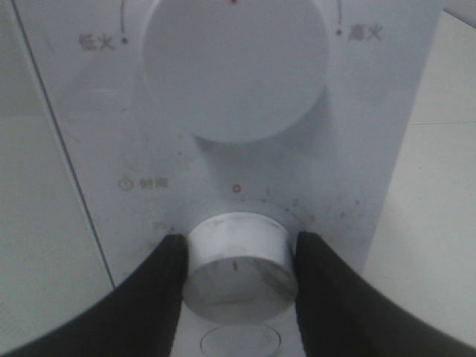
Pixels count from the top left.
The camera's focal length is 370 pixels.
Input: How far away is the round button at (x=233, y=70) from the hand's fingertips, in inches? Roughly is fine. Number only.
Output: 3
